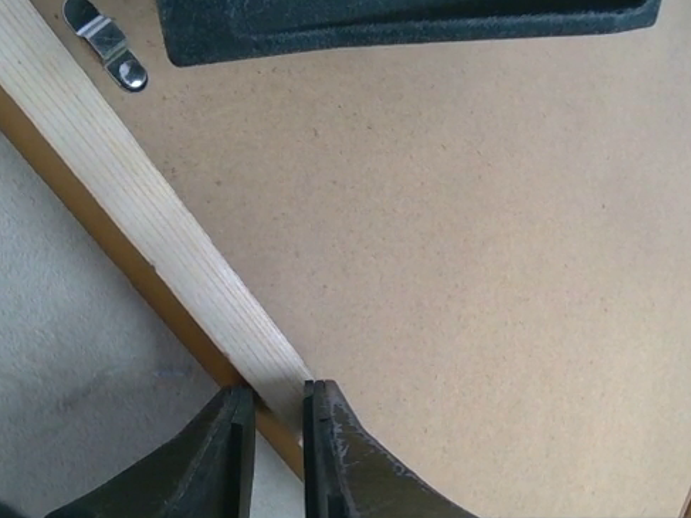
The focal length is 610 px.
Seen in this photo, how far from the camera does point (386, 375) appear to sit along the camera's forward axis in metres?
0.182

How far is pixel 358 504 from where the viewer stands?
0.074 meters

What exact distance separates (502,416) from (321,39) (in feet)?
0.514

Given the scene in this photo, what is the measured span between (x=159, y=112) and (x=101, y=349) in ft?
0.185

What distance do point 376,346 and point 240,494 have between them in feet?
0.256

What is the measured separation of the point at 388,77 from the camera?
0.186m

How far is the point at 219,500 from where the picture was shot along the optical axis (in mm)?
86

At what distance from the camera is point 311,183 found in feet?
0.552

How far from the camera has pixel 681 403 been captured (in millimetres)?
303

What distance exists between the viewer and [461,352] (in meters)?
0.202

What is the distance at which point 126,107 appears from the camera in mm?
136

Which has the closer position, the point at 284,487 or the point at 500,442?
the point at 284,487

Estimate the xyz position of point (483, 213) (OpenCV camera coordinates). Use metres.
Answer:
(0.046, -0.015, 0.211)

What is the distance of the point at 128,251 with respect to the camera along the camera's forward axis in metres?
0.134

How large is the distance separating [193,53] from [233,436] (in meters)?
0.065

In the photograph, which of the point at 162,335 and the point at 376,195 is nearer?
the point at 162,335

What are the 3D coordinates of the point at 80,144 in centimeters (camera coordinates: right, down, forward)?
(-5.3, -2.3, 11.9)

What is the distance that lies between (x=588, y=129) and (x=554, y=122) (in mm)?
23

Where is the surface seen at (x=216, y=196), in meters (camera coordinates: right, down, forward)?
(-0.032, -0.015, 0.150)

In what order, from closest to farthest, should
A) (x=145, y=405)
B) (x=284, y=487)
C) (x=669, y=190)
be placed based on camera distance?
(x=145, y=405) → (x=284, y=487) → (x=669, y=190)

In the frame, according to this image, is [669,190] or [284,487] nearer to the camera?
[284,487]

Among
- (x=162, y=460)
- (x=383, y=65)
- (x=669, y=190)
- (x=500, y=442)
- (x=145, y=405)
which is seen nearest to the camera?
(x=162, y=460)

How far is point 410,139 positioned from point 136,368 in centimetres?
10.6
